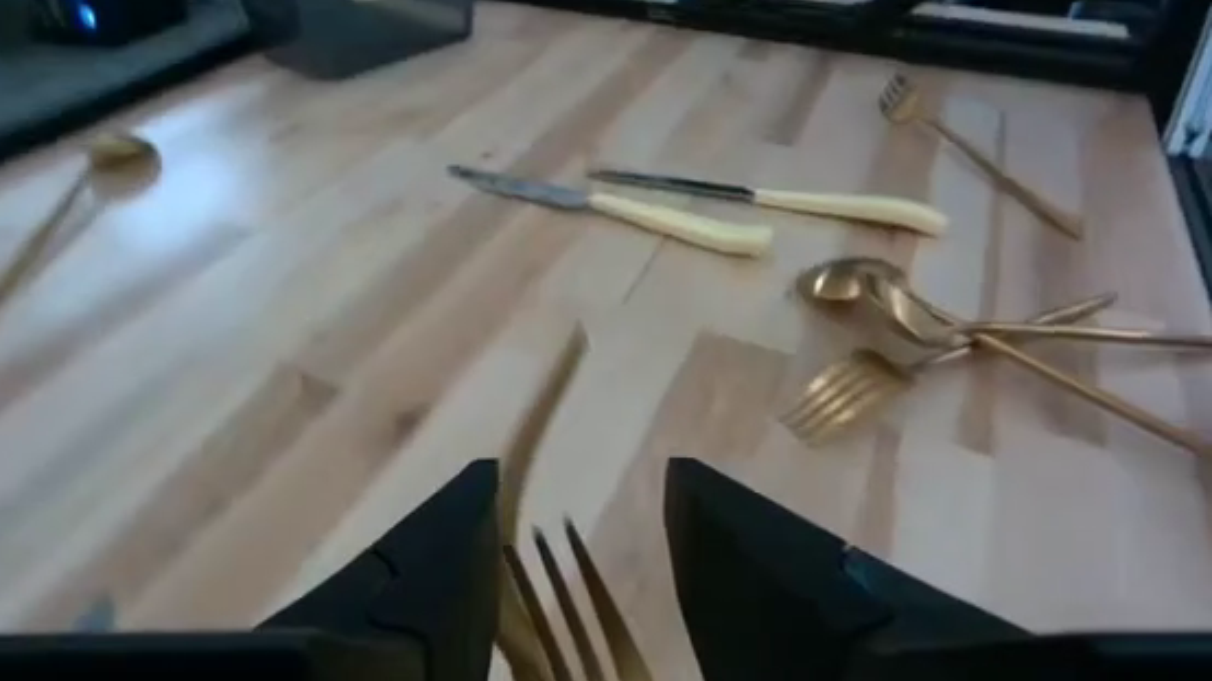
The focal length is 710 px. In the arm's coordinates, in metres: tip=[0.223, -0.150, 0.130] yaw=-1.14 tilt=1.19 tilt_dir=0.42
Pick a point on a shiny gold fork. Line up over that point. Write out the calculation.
Shiny gold fork: pixel (565, 622)
Where the gripper would land: below the picture
Gap right in the picture: about 0.009 m
Gap up in the picture: about 0.056 m
Picture right, in the arm's axes = (cos(yaw), sin(yaw)) = (cos(-1.14), sin(-1.14)) = (0.418, -0.909)
Picture up, in the arm's axes = (-sin(yaw), cos(yaw)) = (0.909, 0.418)
Move = gap right * picture right + gap up * picture up = 0.009 * (0.418, -0.909) + 0.056 * (0.909, 0.418) = (0.055, 0.015) m
Target = tip + move = (0.223, -0.150) + (0.055, 0.015) = (0.278, -0.135) m
Length of the move = sqrt(0.055^2 + 0.015^2) = 0.057 m
Lined up already (within 0.02 m)? 0.057 >= 0.02, so no
